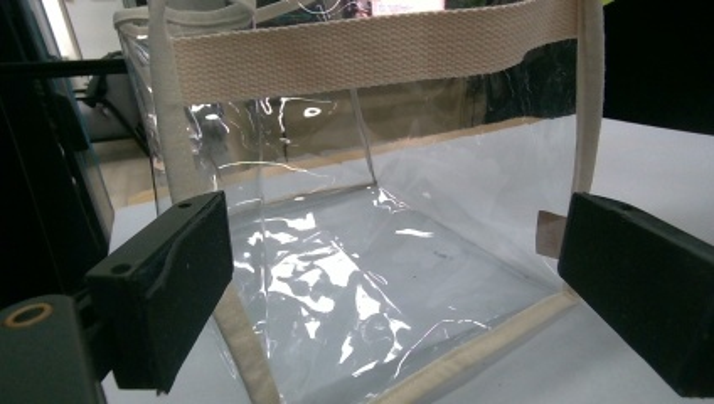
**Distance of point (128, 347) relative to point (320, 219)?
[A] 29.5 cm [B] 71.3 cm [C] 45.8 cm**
A

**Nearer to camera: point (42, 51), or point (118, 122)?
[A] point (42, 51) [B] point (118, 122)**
A

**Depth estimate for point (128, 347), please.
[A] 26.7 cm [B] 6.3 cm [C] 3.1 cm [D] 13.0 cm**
B

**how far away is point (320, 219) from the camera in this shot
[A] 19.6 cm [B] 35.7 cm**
B

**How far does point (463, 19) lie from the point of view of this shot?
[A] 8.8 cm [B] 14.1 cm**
B

